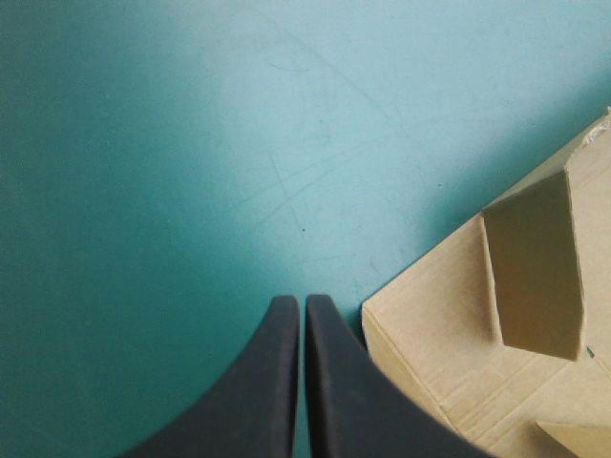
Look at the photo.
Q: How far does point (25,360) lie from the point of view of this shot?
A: Approximately 28.8 cm
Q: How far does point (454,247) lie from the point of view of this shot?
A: Approximately 31.8 cm
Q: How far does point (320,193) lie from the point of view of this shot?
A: Approximately 31.6 cm
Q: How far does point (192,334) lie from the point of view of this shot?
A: Approximately 29.7 cm
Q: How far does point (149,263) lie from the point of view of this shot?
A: Approximately 30.1 cm
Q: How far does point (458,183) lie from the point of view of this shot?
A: Approximately 32.5 cm
